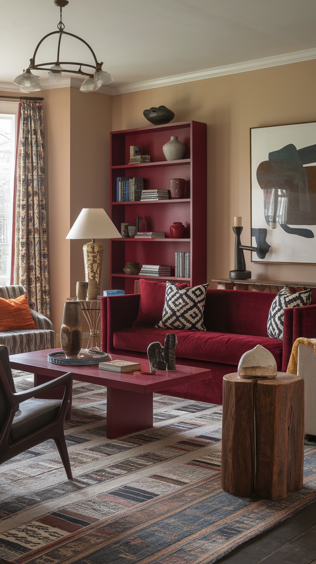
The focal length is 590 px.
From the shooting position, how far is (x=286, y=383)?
263 cm

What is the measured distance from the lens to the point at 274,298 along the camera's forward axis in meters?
4.68

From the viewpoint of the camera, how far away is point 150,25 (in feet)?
16.1

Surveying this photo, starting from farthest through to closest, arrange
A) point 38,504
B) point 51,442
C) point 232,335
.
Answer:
point 232,335 > point 51,442 > point 38,504

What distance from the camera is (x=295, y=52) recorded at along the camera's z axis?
5.58 meters

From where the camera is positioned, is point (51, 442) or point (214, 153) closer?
point (51, 442)

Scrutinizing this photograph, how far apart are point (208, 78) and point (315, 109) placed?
132cm

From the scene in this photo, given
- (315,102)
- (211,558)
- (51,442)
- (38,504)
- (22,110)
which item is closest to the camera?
(211,558)

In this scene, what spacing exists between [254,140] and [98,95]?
2095 millimetres

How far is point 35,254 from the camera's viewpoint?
6.67 m

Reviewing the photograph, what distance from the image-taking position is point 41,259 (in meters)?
6.71

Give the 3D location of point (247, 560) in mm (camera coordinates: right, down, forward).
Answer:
(317, 988, 2113)

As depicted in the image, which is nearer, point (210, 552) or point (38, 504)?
point (210, 552)

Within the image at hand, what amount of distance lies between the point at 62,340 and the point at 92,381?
1.86 ft

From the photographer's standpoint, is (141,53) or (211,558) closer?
(211,558)

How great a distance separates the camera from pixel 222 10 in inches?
179

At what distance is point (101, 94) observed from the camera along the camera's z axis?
23.0 ft

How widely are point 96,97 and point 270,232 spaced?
269cm

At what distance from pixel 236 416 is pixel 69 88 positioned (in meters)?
4.98

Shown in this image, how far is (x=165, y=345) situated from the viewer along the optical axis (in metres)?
3.68

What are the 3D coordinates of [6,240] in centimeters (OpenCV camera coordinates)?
(-173, -48, 679)

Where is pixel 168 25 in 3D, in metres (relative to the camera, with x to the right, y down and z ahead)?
(0.09, -2.11, 4.90)

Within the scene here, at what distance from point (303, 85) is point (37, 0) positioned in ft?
8.49
